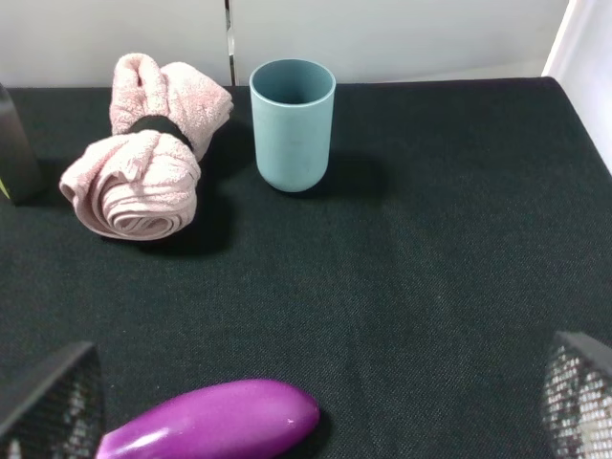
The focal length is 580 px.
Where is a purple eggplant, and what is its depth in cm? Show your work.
Pixel: (215, 421)
Edge pixels: (134, 418), (318, 418)
Size in the image = 318 - 134 = 184 px
Physical size ≈ 11.2 cm
Distance = focal length × physical size / size in the image = 580 × 11.2 / 184 = 35.3 cm
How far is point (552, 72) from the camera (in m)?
0.689
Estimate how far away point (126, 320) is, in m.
0.439
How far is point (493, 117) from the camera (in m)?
0.622
